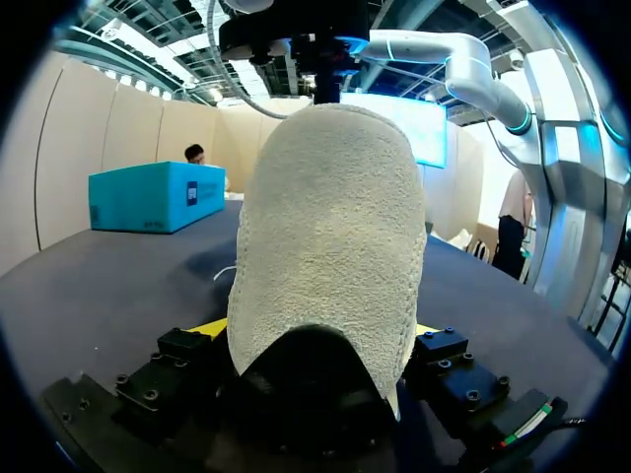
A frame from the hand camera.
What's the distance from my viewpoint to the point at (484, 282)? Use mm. About 241 mm
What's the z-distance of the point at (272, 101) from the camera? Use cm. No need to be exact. About 211 cm
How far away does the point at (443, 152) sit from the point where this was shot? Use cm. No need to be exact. About 154 cm
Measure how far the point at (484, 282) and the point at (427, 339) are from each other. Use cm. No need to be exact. About 28 cm
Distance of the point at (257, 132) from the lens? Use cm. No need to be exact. About 220 cm
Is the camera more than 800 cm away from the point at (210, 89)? No
